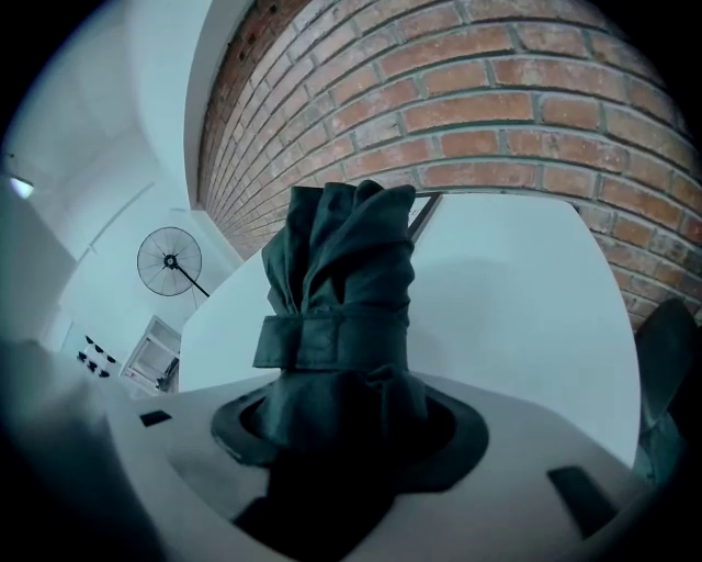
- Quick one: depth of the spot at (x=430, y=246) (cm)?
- 20.2 centimetres
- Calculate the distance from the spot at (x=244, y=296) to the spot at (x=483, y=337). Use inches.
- 16.5 inches
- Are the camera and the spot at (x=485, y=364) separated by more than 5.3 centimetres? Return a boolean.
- true
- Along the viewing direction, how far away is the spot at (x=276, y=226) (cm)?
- 82.4 centimetres
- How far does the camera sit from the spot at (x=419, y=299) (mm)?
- 158 millimetres
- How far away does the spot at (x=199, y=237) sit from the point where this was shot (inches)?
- 67.7 inches
